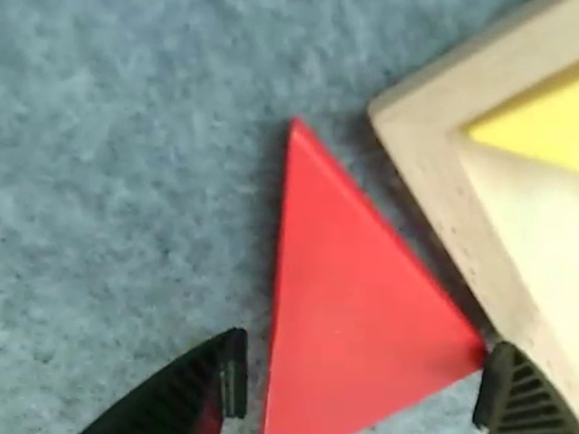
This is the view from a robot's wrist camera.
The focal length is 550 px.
* **the surface at <58, 80> to the surface at <21, 422> straight line:** 9.4 centimetres
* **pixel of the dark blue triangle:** not in the image
* **red triangle position in the image:** <353, 304>
